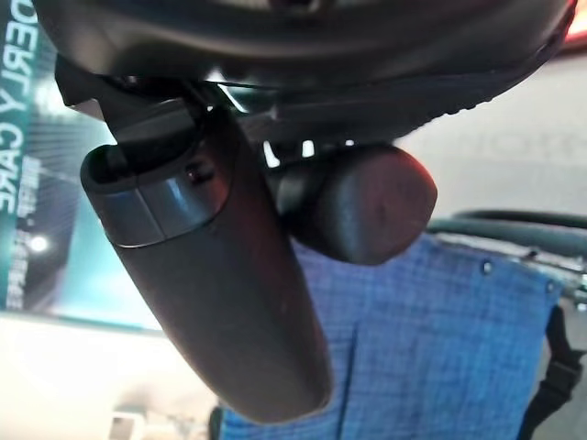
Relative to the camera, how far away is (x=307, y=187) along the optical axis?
0.074 meters

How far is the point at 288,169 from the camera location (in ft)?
0.267

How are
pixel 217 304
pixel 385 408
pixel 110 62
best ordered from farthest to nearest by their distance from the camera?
pixel 385 408, pixel 217 304, pixel 110 62

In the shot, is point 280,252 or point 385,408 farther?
point 385,408

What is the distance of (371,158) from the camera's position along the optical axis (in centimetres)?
6.7

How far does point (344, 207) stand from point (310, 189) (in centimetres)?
1.1

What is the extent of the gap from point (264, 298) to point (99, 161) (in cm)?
4.9

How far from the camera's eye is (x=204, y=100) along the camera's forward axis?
5.8 centimetres

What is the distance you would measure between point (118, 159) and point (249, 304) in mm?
45

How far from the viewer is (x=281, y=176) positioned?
0.083m

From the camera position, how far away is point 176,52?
4.6 cm

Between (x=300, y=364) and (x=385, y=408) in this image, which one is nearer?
(x=300, y=364)

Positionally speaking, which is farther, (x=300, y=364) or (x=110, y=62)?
(x=300, y=364)

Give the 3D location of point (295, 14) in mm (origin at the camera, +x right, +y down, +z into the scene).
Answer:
(0, -34, 44)

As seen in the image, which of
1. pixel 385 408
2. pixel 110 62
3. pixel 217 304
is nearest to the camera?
pixel 110 62

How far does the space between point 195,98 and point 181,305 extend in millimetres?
48

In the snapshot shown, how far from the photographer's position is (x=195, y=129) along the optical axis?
2.22 inches

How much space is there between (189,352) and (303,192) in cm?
5.5

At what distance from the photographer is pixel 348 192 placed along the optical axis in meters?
0.068

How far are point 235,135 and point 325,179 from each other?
0.024 m

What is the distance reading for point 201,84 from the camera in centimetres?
5.8

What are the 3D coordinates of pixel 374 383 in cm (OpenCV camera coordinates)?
(6.4, 12.1, 21.7)

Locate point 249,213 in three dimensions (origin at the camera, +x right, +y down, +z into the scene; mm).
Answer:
(-10, -4, 65)
